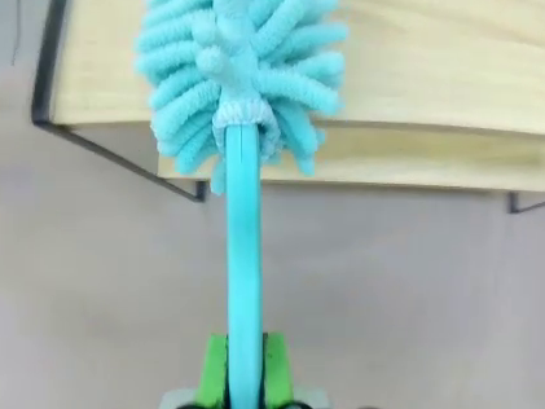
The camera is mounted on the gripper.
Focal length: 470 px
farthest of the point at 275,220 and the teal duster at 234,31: the point at 275,220
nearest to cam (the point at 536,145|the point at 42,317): the point at 536,145
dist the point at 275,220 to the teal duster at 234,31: 44.2 centimeters
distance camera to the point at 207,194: 57.4 centimeters
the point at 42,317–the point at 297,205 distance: 37.8 centimeters
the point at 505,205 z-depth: 54.1 centimeters
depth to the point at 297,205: 56.4 centimeters
